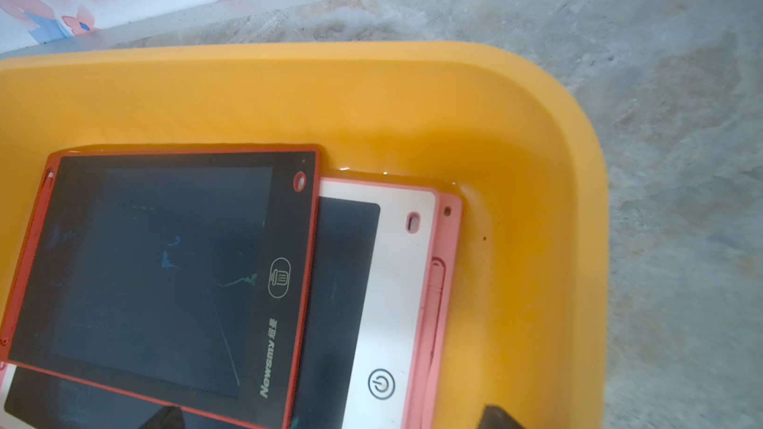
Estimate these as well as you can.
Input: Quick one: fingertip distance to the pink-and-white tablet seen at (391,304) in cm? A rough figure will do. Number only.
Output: 6
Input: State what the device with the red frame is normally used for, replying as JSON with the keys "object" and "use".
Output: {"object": "writing tablet", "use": "writing and drawing on an erasable screen"}
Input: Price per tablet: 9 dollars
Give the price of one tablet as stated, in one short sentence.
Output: One tablet costs 9 dollars.
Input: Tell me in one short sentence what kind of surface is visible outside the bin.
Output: It is a mottled grey surface that looks like stone or concrete.
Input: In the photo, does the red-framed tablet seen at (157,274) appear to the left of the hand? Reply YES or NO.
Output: YES
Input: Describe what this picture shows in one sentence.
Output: Two writing tablets, one with a red and black frame lying partly over a pink and white one, sit in a yellow-orange plastic bin on a grey surface.
